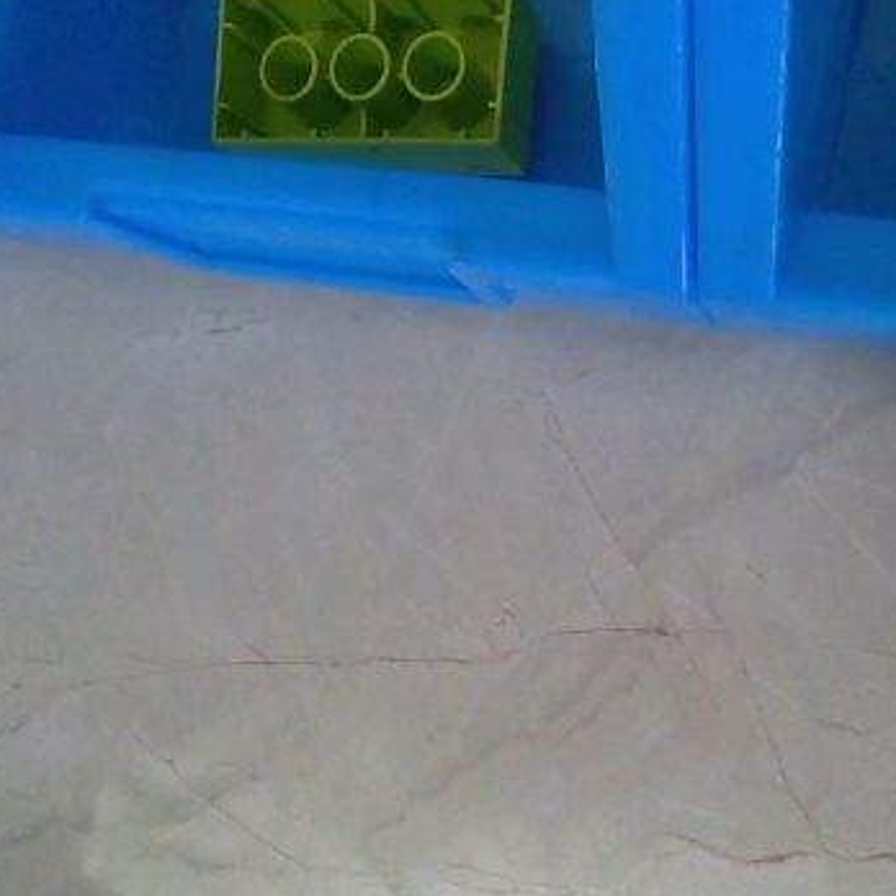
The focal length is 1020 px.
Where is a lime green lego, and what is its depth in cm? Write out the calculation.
Position in the image: (397, 73)
Edge pixels: (217, 59), (533, 77)
Size in pixels = sqrt((533 - 217)^2 + (77 - 59)^2) = 317 px
True size ≈ 6.6 cm
Distance from the camera = focal length * true size / size in pixels = 1020 * 6.6 / 317 = 21.2 cm
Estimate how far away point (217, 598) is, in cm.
24.7
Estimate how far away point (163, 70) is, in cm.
22.9
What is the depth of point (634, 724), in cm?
22.1
